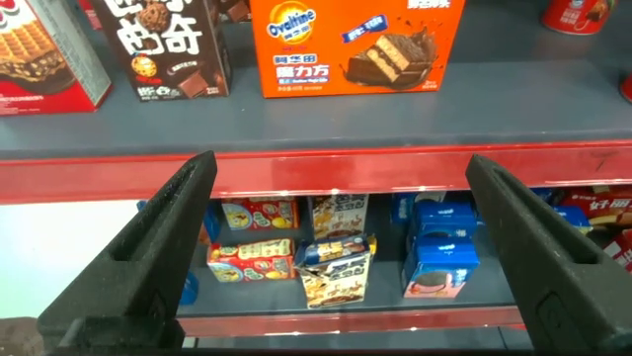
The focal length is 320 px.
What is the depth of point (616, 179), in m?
0.290
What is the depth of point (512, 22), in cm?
41.8
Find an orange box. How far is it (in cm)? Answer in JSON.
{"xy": [350, 45], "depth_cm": 28.0}
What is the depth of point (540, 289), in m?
0.083
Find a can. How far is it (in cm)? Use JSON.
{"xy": [574, 16], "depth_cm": 38.0}
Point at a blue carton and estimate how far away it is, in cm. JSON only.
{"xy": [439, 265], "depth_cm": 51.2}
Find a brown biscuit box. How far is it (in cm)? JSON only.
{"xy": [163, 34], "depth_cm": 26.8}
